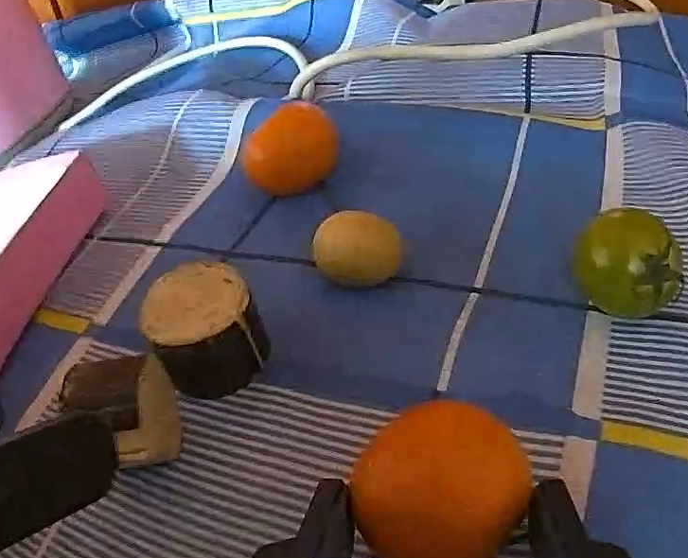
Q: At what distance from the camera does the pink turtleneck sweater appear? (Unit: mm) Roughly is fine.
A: Not found.
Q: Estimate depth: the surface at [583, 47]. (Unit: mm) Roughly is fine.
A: About 265mm.
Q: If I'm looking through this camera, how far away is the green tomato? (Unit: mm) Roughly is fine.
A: About 147mm.
